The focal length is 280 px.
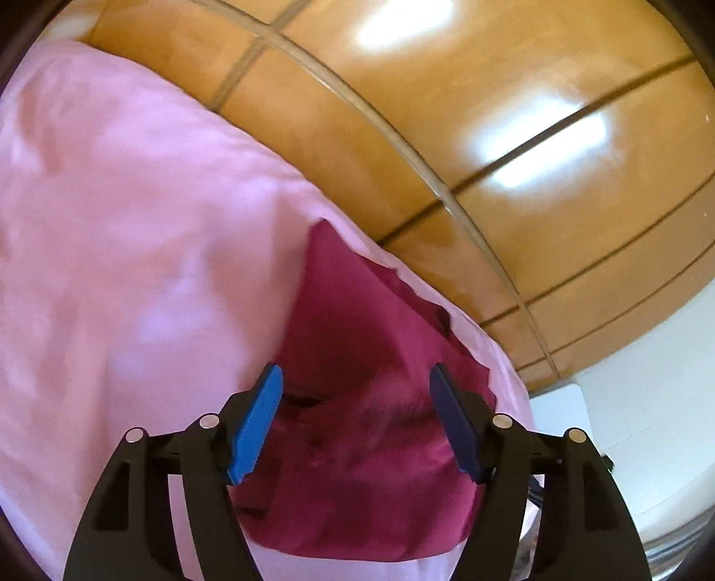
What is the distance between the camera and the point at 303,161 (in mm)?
381

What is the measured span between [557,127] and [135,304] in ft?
1.85

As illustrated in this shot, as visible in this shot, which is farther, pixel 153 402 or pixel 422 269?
pixel 422 269

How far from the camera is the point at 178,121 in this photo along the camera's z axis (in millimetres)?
207

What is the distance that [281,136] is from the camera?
1.139 feet

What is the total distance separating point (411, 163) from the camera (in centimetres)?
37.8

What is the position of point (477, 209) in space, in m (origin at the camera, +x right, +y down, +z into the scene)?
(0.206, -0.155, 0.424)

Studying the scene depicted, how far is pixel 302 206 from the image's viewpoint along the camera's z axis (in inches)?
12.05

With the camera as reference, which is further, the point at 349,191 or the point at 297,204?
the point at 349,191

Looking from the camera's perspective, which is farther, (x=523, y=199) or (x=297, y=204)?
(x=523, y=199)

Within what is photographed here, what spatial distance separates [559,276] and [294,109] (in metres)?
0.64

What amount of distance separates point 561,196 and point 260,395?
0.55m

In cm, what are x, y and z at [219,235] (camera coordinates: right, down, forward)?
(-11.8, -5.3, 20.6)

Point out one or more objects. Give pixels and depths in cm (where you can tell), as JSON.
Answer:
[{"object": "pink bed sheet", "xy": [134, 224], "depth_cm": 14.8}, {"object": "dark red garment", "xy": [358, 402]}, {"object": "glossy wooden wardrobe wall", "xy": [447, 112], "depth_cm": 30.9}]

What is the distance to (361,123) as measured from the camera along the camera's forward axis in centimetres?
33.4

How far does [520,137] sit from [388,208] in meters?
0.26

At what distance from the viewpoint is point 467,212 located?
16.91 inches

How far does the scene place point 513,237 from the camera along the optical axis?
454 mm
